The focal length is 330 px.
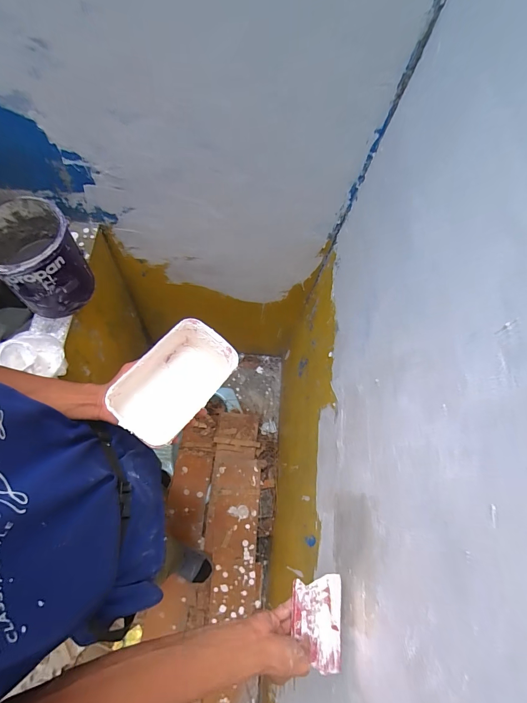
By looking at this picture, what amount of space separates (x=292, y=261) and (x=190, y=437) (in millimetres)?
836

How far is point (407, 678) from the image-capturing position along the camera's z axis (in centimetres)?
36.8

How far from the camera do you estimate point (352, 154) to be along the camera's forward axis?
0.75 metres

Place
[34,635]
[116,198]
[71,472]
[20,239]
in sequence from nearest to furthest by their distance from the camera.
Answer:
[34,635]
[71,472]
[20,239]
[116,198]

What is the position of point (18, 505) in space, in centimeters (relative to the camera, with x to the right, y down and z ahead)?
(-20.7, 12.9, 23.8)

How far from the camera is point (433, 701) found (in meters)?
0.33

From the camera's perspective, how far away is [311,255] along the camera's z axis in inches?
38.40

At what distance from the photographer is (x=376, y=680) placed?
0.42 metres

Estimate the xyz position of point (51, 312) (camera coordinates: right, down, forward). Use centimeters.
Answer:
(-49.6, -8.8, 70.8)

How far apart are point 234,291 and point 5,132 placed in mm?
689

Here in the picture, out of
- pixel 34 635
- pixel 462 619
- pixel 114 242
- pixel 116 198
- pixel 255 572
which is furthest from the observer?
pixel 255 572

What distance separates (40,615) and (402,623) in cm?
39.3

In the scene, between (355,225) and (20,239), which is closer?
(20,239)

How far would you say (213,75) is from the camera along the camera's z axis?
2.062 feet

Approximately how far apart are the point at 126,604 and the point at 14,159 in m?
0.89

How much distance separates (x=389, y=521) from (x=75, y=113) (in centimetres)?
87.4

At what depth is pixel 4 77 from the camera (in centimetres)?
56.0

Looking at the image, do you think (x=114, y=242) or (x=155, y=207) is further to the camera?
(x=114, y=242)

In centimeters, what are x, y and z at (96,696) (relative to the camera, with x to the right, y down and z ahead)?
(-16.7, 34.5, 27.8)

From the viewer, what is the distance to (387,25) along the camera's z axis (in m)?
0.51

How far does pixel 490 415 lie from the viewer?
328 mm

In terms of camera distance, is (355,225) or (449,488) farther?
(355,225)

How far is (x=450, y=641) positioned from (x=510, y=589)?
102 millimetres
